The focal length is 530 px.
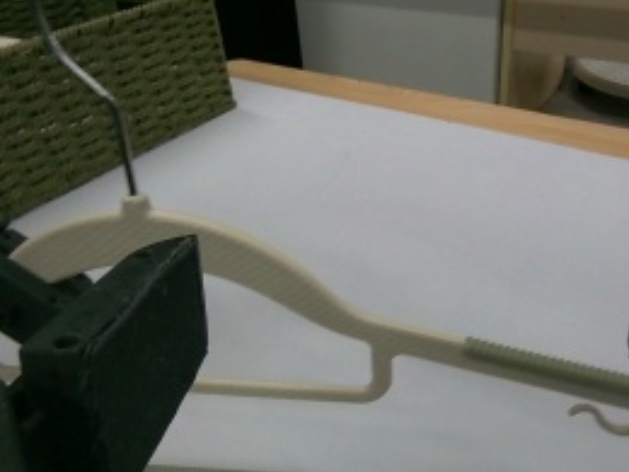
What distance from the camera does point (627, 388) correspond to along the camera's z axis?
156 millimetres

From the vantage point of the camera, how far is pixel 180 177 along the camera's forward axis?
46.0 cm

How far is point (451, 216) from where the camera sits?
0.361 metres

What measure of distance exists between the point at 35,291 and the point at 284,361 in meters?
0.134

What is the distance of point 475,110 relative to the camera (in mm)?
535

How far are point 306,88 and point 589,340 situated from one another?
1.532 ft

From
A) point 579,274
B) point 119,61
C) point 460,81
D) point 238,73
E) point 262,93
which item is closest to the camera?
point 579,274

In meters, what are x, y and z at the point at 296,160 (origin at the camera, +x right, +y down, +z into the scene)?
(-0.014, -0.064, 0.456)

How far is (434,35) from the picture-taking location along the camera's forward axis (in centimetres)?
150.8

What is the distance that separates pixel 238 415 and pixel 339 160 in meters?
0.247

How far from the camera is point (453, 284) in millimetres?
306

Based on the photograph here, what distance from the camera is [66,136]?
44.8 cm

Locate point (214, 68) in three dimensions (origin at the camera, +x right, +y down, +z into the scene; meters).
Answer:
(-0.098, -0.166, 0.534)

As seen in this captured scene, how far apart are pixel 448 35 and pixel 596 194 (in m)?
1.270

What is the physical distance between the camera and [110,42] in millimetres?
451

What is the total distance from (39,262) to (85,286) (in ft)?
0.054

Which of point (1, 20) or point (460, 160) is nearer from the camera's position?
point (460, 160)

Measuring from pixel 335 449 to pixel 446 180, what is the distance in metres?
0.234

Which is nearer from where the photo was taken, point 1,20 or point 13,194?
point 13,194

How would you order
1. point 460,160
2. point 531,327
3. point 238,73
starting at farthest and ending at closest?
1. point 238,73
2. point 460,160
3. point 531,327

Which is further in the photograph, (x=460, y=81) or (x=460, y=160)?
(x=460, y=81)

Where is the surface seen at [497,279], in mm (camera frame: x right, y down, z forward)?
(109, 26, 304)

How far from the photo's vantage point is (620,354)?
0.248m
